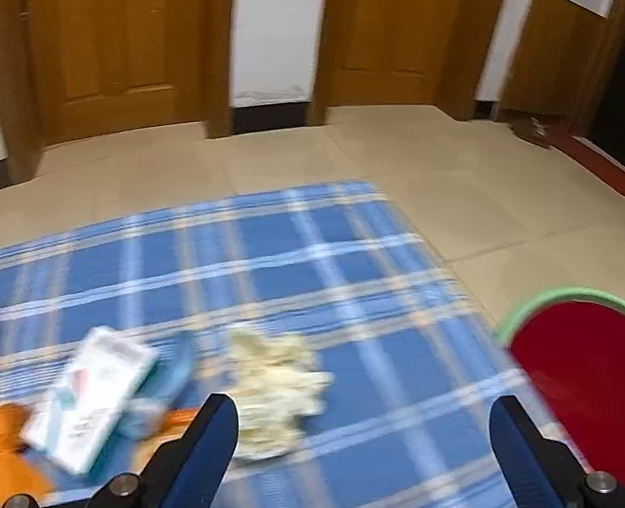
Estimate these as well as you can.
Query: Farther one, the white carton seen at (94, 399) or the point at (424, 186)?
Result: The point at (424, 186).
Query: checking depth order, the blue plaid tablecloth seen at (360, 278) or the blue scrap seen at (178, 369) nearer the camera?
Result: The blue scrap, it seems.
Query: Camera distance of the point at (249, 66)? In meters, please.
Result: Around 1.57 m.
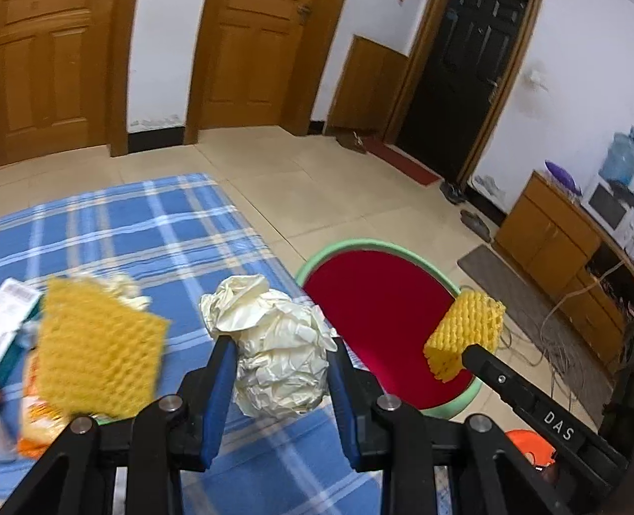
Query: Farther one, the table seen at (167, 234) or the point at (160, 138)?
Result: The point at (160, 138).
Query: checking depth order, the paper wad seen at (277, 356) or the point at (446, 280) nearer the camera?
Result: The paper wad seen at (277, 356), it seems.
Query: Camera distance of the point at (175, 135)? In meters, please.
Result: Around 1.59 m.
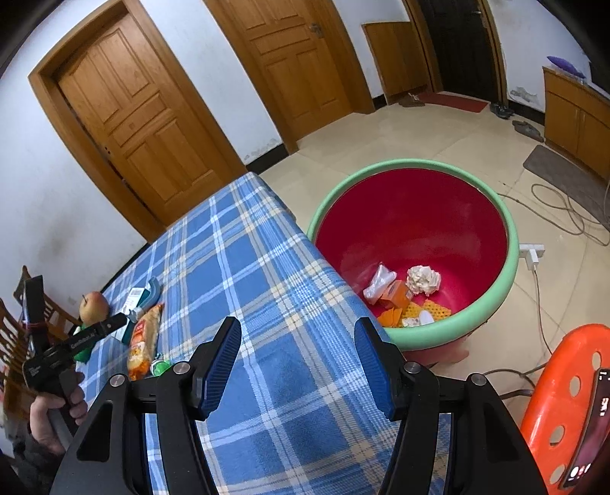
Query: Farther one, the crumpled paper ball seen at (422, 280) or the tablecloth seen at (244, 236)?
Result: The crumpled paper ball.
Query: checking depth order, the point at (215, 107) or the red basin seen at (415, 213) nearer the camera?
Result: The red basin seen at (415, 213), it seems.
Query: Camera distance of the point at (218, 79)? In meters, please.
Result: Around 1.18 m.
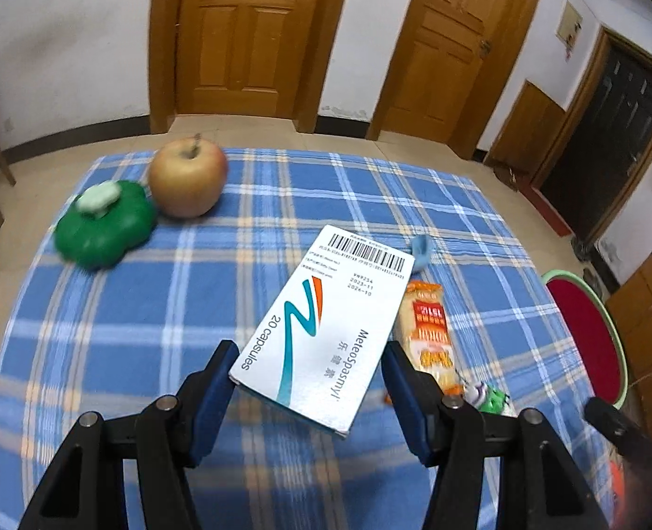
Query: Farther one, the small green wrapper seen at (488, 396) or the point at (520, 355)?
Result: The point at (520, 355).
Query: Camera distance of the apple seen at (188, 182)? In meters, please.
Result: Around 0.19 m.
